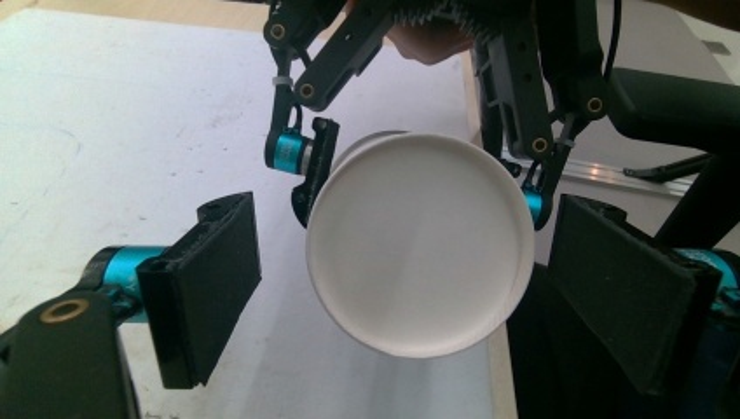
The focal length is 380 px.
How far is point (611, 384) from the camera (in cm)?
29.2
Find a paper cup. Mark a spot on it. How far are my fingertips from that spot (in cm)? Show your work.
Where the fingertips would meet: pixel (402, 234), depth ~ 11.4 cm
Paper cup: pixel (419, 240), depth ~ 8.3 cm
Forward = object depth - fingertip depth = 8.3 - 11.4 = -3.1 cm
Right of the fingertips ~ 0.1 cm
Down from the fingertips ~ -0.1 cm
Straight-line distance = sqrt(forward**2 + right**2 + down**2) = sqrt((-3.1)**2 + 0.1**2 + (-0.1)**2) = 3.1 cm
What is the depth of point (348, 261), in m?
0.08
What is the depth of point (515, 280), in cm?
8.3
